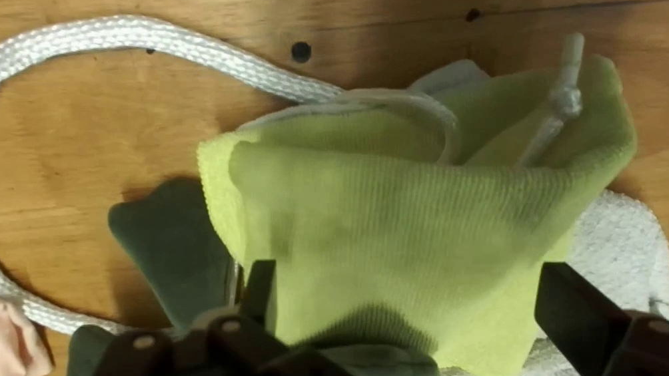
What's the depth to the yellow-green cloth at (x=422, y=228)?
approx. 16.3 centimetres
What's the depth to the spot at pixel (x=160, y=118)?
approx. 24.6 centimetres
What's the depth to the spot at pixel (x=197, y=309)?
approx. 23.8 centimetres
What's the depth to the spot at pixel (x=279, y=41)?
approx. 23.0 centimetres
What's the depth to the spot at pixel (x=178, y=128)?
approx. 24.8 centimetres
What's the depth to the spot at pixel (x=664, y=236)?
approx. 26.3 centimetres
